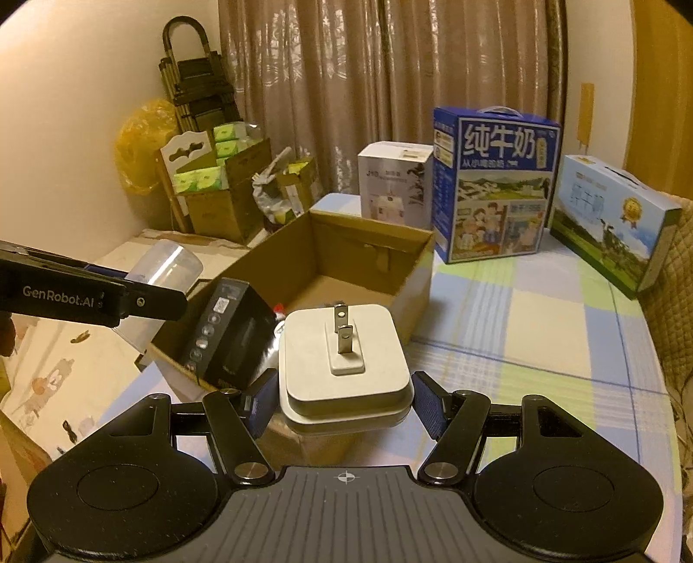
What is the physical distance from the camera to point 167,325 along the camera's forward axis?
0.319 metres

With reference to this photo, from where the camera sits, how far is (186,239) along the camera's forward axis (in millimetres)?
1356

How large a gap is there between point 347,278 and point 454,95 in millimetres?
1272

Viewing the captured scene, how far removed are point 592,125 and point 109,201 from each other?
207.9 centimetres

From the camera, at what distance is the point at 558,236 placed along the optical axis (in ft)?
2.073

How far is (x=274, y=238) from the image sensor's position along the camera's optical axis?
0.459m

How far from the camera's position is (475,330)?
459mm

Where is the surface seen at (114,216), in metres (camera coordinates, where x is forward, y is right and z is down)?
(1.343, -1.209, -0.433)

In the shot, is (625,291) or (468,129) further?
(625,291)

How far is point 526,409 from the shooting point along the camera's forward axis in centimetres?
7.6

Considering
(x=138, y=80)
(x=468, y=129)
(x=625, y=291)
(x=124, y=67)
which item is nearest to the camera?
(x=468, y=129)

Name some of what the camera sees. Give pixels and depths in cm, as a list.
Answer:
- cardboard box (416,277): 38.2 cm
- black box (230,329): 33.0 cm
- white plug adapter (342,360): 12.7 cm
- cup (167,264): 18.5 cm

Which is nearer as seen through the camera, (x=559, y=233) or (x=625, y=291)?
(x=625, y=291)

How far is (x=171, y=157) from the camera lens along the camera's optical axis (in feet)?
4.129

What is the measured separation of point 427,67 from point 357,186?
2.600 feet

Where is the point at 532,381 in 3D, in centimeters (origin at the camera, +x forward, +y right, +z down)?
(37.5, 25.0, 11.0)

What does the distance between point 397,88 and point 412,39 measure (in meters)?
0.281

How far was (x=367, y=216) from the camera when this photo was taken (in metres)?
0.658
